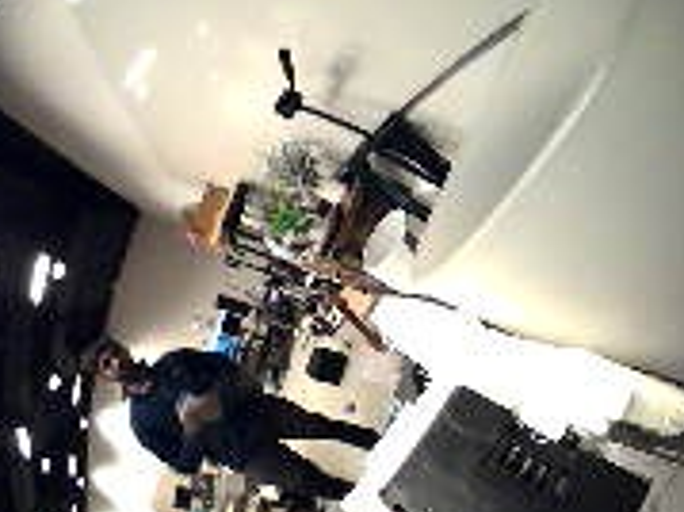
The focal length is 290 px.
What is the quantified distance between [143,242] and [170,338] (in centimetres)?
179.4

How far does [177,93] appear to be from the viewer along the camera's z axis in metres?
1.164

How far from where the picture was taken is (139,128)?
1.599m

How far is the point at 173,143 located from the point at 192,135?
0.925 ft

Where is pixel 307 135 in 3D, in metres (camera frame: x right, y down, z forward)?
(-0.144, -0.520, 1.242)

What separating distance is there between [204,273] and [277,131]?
14.010 ft

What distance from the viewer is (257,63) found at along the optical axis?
890 mm

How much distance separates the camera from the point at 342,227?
1.311 meters

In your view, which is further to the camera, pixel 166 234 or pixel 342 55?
pixel 166 234

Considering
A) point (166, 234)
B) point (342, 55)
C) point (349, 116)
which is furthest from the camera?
point (166, 234)

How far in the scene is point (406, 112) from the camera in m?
0.912

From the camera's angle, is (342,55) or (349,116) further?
(349,116)

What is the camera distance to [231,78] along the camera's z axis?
99.5 cm

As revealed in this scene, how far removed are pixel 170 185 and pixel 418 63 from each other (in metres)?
2.714

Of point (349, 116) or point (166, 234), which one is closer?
point (349, 116)

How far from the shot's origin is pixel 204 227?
2027 millimetres

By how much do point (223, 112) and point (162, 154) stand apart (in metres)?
1.038

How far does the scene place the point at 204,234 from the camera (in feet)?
6.610

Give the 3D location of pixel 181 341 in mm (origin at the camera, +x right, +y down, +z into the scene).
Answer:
(-2879, 1430, 4673)

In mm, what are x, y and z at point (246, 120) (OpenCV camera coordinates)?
(-420, -623, 1262)

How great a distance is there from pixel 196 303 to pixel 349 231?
14.579 ft

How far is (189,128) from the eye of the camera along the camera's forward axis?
4.804 ft

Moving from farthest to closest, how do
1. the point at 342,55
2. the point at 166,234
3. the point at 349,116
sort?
the point at 166,234
the point at 349,116
the point at 342,55
